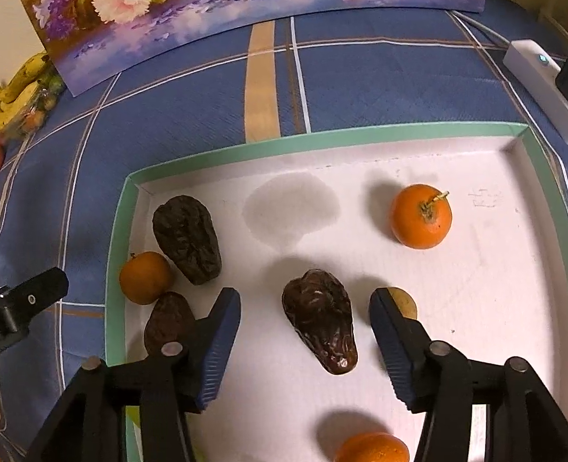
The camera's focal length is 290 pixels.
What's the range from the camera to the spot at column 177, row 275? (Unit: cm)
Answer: Close to 17.7 cm.
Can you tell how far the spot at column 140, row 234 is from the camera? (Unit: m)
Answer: Estimated at 0.189 m.
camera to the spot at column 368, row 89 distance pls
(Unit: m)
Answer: Close to 0.194 m.
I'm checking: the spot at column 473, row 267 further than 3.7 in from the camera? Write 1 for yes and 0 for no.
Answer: 1
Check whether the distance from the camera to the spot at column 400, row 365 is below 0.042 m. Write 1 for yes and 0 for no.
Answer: 0
